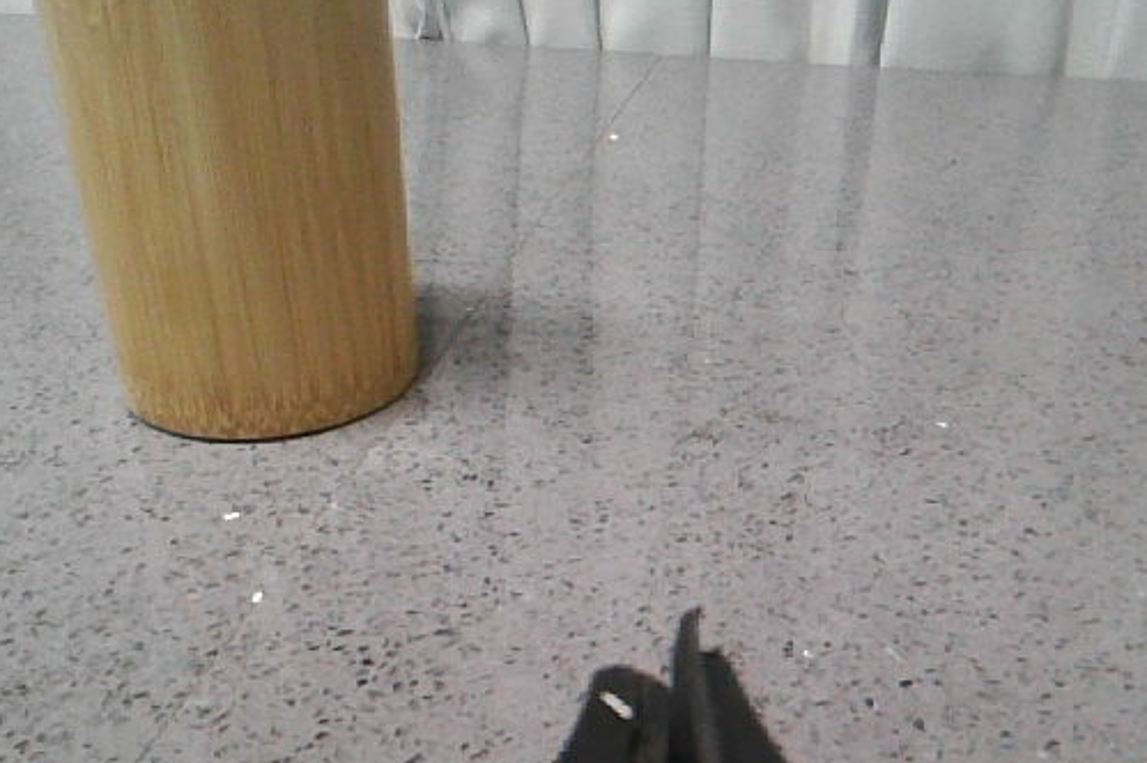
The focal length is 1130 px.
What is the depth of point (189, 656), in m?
0.224
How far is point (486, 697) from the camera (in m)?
0.215
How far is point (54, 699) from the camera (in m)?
0.212
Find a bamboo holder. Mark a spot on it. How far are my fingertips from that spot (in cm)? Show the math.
Where the fingertips would meet: at (671, 750), depth: about 11.7 cm
Bamboo holder: at (226, 171), depth: about 26.1 cm
Forward = object depth - fingertip depth = 26.1 - 11.7 = 14.4 cm
Right of the fingertips: about -9.9 cm
Down from the fingertips: about -9.4 cm
Straight-line distance = sqrt(forward^2 + right^2 + down^2) = sqrt(14.4^2 + (-9.9)^2 + (-9.4)^2) = 19.8 cm
